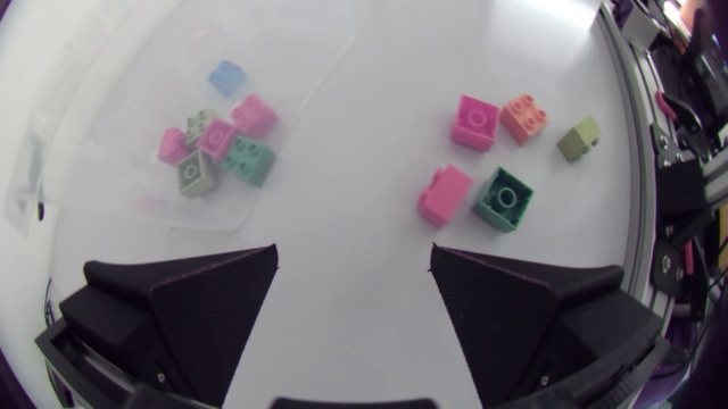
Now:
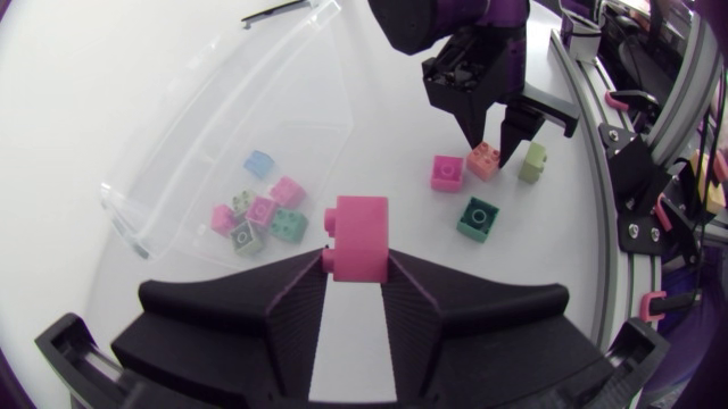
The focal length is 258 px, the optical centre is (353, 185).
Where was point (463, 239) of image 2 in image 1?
[481, 223]
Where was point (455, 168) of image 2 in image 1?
[488, 119]
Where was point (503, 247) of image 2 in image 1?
[528, 239]
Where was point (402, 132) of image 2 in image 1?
[417, 58]
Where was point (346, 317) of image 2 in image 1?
[309, 298]
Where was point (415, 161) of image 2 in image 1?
[431, 98]
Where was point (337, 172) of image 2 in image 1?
[323, 96]
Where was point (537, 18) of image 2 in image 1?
out of view
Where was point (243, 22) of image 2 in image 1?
out of view
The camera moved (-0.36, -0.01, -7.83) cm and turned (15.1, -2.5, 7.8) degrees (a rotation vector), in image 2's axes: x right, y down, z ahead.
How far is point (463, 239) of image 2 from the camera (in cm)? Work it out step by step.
In image 1: (481, 223)
Lens distortion: too large to triangulate
Depth ~ 23.0 cm
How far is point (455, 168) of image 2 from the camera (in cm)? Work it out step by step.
In image 1: (488, 119)
Lens distortion: too large to triangulate
Depth ~ 25.4 cm
